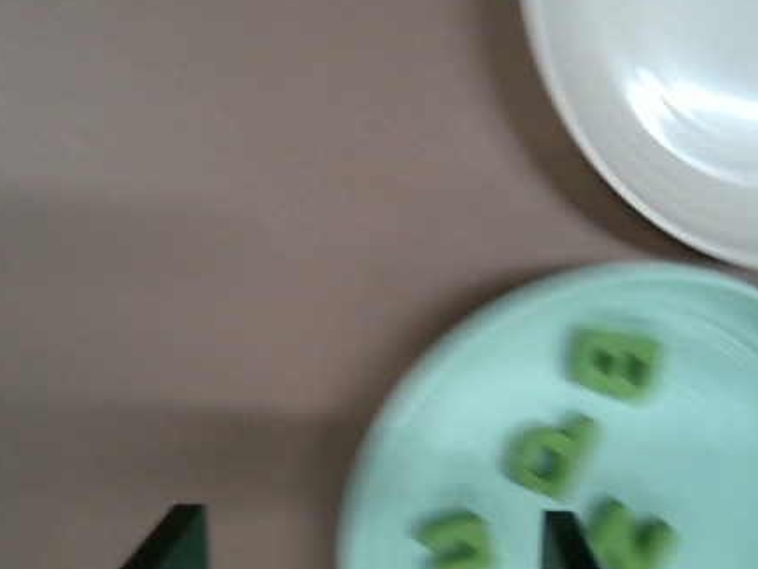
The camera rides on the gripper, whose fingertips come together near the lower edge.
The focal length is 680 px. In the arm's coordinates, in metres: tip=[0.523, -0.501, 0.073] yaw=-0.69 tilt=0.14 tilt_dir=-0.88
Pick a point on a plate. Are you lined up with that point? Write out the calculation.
Plate: pixel (755, 445)
Spot straight below the gripper: (358, 442)
Gap right in the picture ≈ 0.148 m
Gap up in the picture ≈ -0.007 m
Picture right, in the arm's axes = (cos(yaw), sin(yaw)) = (cos(-0.69), sin(-0.69)) = (0.771, -0.637)
Picture up, in the arm's axes = (-sin(yaw), cos(yaw)) = (0.637, 0.771)
Move = gap right × picture right + gap up × picture up = 0.148 × (0.771, -0.637) + (-0.007) × (0.637, 0.771) = (0.110, -0.100) m
Goal = tip + move = (0.523, -0.501) + (0.110, -0.100) = (0.633, -0.601) m
Distance to move = √(0.110² + (-0.100)²) = 0.149 m
Lined up (within 0.02 m)? 0.149 ≥ 0.02, so no
